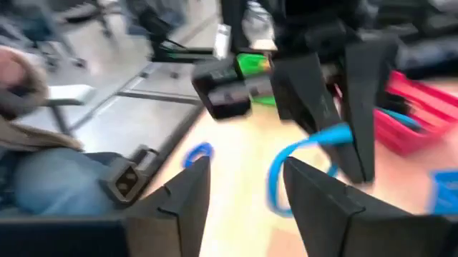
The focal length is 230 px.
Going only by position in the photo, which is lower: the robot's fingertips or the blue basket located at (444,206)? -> In the photo, the blue basket located at (444,206) appears lower than the robot's fingertips.
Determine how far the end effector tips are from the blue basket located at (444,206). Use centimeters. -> Estimated at 25.0 cm.
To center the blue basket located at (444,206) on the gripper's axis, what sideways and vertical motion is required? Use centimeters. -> Move 20.8 cm to the right and 10.2 cm down.
